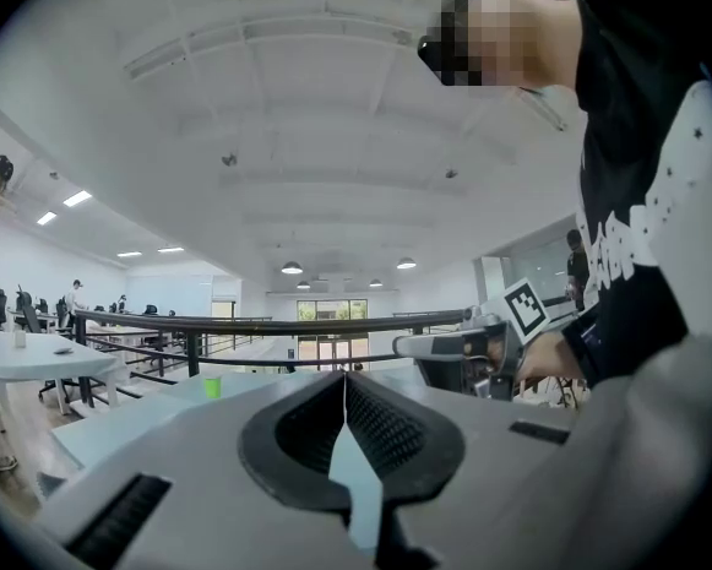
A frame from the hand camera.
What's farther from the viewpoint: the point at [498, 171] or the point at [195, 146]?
The point at [498, 171].

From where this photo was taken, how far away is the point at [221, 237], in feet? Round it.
Approximately 11 feet.

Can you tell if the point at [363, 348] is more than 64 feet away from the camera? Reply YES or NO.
NO.

